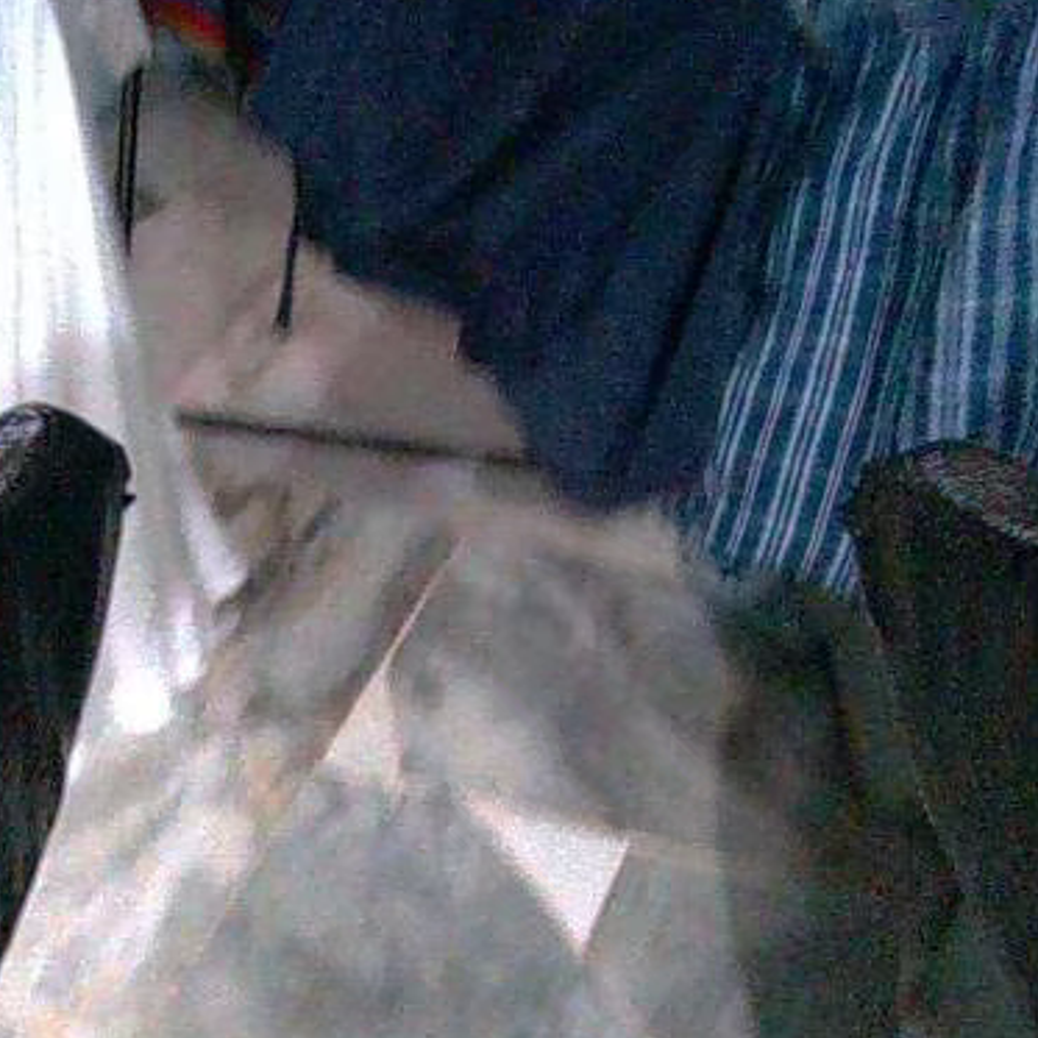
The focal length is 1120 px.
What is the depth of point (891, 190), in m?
0.529
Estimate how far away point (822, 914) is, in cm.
89.1
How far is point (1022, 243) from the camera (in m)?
0.495
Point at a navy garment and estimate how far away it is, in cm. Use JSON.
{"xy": [535, 45], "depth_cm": 49.1}
